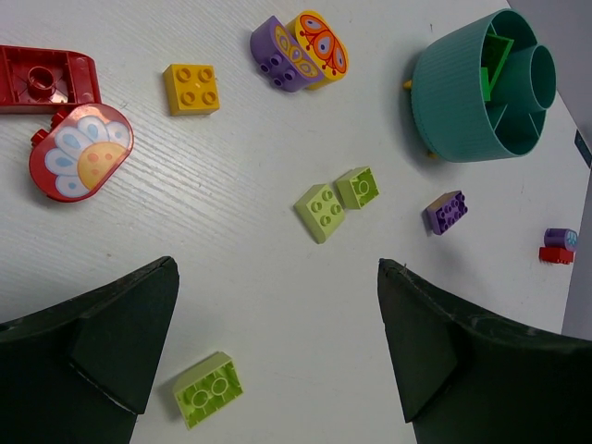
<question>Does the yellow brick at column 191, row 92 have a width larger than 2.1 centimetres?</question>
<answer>yes</answer>
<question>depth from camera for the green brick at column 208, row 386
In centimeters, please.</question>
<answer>26.7 centimetres</answer>
